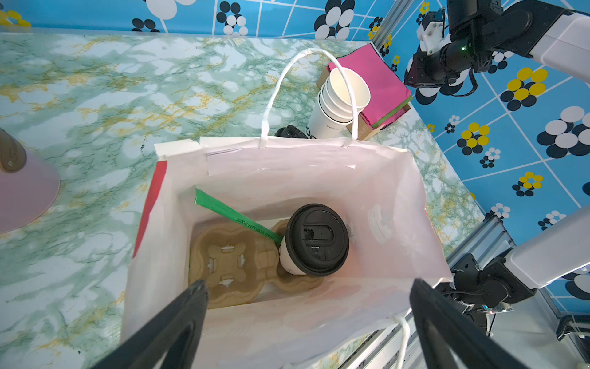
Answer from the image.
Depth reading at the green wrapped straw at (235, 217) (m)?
Around 0.236 meters
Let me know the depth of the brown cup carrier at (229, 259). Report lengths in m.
Around 0.335 meters
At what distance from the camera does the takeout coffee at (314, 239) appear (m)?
Around 0.257 meters
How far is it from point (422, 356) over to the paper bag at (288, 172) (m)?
Around 0.447 meters
